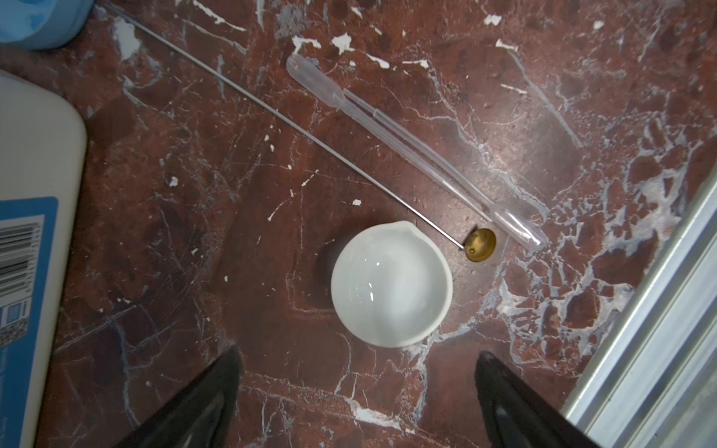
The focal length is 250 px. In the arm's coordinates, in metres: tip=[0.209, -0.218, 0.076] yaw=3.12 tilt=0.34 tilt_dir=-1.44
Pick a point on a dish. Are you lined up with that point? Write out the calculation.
Dish: at (391, 283)
Where the gripper would land: (359, 307)
Gap right in the image ≈ 0.019 m
Gap up in the image ≈ 0.010 m
Image right, in the arm's axes = (cos(yaw), sin(yaw)) = (cos(3.12), sin(3.12)) = (-1.000, 0.022)
Image up, in the arm's axes = (-sin(yaw), cos(yaw)) = (-0.022, -1.000)
Move = gap right × image right + gap up × image up = 0.019 × (-1.000, 0.022) + 0.010 × (-0.022, -1.000) = (-0.019, -0.010) m
Goal = tip + move = (0.209, -0.218) + (-0.019, -0.010) = (0.190, -0.228) m
Distance to move = √((-0.019)² + (-0.010)²) = 0.021 m
Lined up (within 0.02 m)? 0.021 ≥ 0.02, so no
